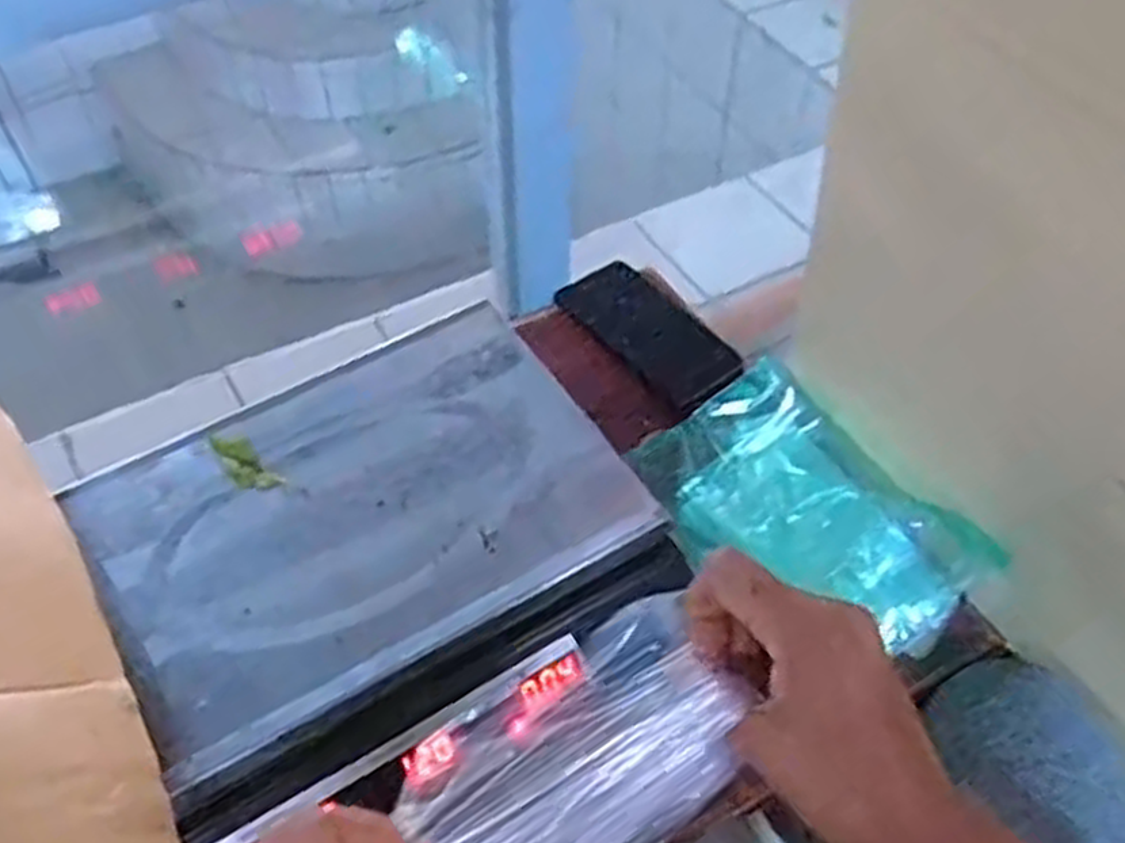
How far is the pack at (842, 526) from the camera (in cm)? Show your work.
Edge pixels: (668, 428), (934, 647)
True span across the view ≈ 24.3 cm
Span in pixels = √((934 − 668)² + (647 − 428)²) = 345 px
Focal length ≈ 1020 px
Distance = focal length × true span ÷ span in pixels = 1020 × 24.3 ÷ 345 = 71.8 cm
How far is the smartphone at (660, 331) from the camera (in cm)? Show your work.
Edge pixels: (585, 276), (714, 395)
True span across the view ≈ 14.8 cm
Span in pixels = √((714 − 585)² + (395 − 276)²) = 176 px
Distance = focal length × true span ÷ span in pixels = 1020 × 14.8 ÷ 176 = 85.8 cm
